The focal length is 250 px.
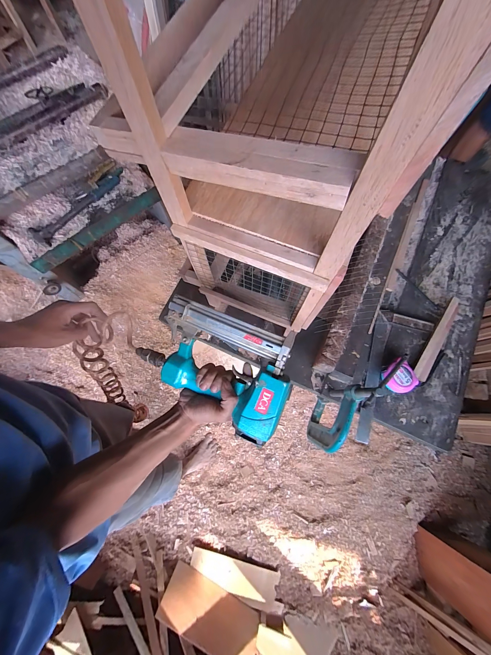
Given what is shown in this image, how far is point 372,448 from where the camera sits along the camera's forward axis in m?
1.228

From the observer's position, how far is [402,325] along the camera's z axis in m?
0.606

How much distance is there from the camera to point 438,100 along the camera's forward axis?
4.86 inches

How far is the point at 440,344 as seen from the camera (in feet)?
1.927

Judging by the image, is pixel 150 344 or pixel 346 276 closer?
pixel 346 276

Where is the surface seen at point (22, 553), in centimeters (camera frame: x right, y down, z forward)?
(-20.8, 21.1, 23.6)

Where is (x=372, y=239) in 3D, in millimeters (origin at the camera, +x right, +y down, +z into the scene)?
(308, -215, 613)

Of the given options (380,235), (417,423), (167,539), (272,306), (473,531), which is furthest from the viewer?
(473,531)

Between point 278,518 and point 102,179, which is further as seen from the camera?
point 278,518

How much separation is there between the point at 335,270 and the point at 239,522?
1264 millimetres

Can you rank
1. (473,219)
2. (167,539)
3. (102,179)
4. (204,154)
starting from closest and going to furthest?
1. (204,154)
2. (473,219)
3. (102,179)
4. (167,539)

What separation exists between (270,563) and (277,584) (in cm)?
10.6

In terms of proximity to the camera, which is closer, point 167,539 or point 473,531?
point 167,539

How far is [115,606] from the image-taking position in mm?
1014

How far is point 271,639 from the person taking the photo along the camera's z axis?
1.046 m

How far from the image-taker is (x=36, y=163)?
80.1 cm

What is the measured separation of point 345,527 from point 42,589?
1311 millimetres

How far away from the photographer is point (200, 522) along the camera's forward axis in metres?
1.122

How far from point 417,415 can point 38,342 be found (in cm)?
74.6

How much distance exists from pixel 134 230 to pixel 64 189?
0.432 m

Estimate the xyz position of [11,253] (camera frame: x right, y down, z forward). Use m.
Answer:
(-0.812, -0.257, 0.874)

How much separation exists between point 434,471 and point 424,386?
98.3 centimetres

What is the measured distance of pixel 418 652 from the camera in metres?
1.160
